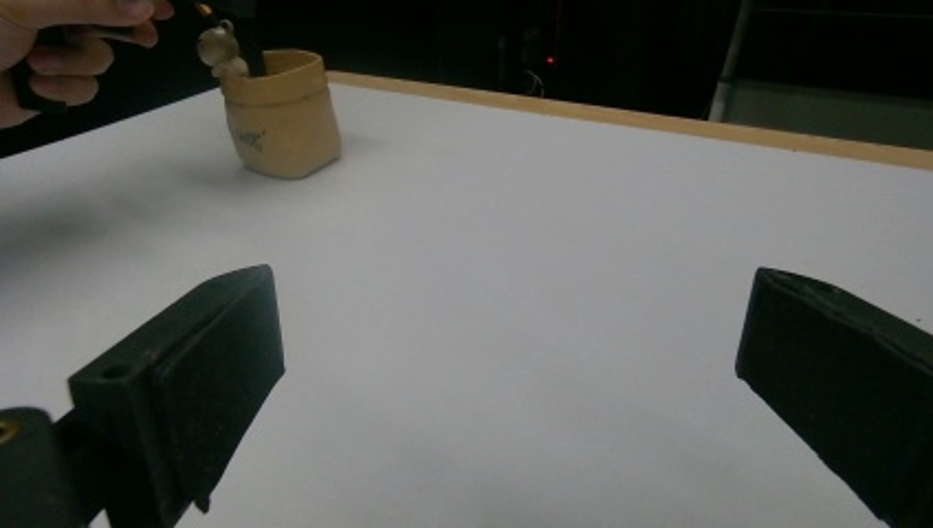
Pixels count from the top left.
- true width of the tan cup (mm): 75
